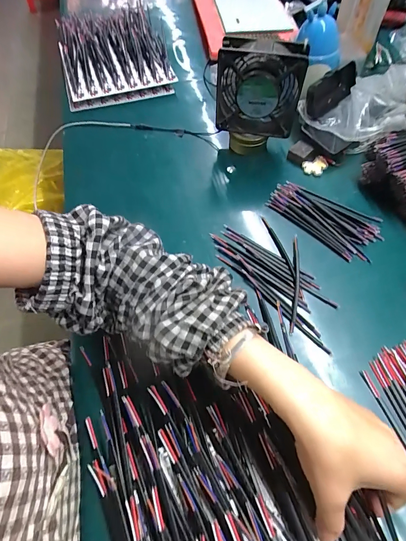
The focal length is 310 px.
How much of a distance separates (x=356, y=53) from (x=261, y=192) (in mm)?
372

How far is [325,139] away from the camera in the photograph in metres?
0.498

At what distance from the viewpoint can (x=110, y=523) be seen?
27.5 centimetres

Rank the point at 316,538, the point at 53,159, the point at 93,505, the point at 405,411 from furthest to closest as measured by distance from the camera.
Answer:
the point at 53,159, the point at 405,411, the point at 93,505, the point at 316,538

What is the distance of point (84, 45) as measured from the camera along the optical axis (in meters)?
0.652

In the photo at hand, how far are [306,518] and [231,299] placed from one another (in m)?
0.199

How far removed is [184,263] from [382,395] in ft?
0.827

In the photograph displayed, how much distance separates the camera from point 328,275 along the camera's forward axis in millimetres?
407

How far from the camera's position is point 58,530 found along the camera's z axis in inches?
9.94

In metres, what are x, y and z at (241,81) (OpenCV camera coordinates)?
(0.053, -0.265, 0.440)

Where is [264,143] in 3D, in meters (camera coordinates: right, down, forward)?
(0.099, -0.206, 0.509)

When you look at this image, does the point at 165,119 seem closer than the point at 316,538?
No

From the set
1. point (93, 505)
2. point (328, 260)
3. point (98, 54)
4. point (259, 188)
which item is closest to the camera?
point (93, 505)

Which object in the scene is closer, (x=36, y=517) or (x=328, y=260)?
(x=36, y=517)

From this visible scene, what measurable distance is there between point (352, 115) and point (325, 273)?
265 millimetres

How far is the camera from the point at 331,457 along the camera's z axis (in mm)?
214

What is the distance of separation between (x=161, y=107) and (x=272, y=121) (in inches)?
9.00

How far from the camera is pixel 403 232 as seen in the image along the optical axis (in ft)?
1.433

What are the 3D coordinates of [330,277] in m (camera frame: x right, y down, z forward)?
(0.165, 0.009, 0.406)

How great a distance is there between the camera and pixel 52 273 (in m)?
0.235

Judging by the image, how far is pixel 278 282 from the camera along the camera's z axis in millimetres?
403

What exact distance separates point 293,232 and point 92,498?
37.7 cm
